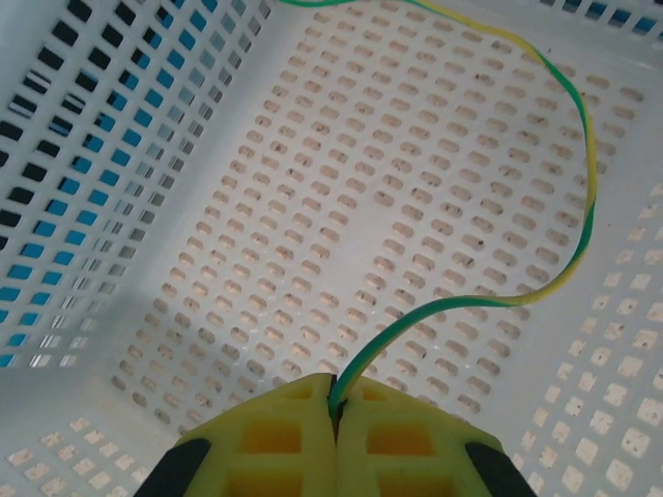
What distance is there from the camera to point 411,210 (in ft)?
0.641

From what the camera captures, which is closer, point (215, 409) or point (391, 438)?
point (391, 438)

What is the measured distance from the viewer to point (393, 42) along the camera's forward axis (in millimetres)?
209

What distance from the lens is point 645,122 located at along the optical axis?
0.585 ft

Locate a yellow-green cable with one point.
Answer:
(585, 235)

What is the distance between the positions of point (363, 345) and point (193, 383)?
90 millimetres

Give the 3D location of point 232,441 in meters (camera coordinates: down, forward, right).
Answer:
(0.031, 0.064, -0.016)

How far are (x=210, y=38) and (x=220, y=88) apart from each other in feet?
0.079

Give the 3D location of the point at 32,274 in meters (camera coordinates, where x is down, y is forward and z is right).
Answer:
(0.012, 0.174, -0.130)

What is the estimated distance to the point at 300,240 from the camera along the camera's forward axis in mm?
206

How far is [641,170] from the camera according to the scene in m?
0.175

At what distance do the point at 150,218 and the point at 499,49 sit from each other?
7.72 inches

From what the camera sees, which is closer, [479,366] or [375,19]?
[479,366]

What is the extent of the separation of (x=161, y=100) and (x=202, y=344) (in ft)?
0.398

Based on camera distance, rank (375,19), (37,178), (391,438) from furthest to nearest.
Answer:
(375,19), (37,178), (391,438)

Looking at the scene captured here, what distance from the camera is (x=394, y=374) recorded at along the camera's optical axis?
0.617ft

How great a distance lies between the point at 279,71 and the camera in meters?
0.219

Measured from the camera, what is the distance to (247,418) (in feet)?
0.232
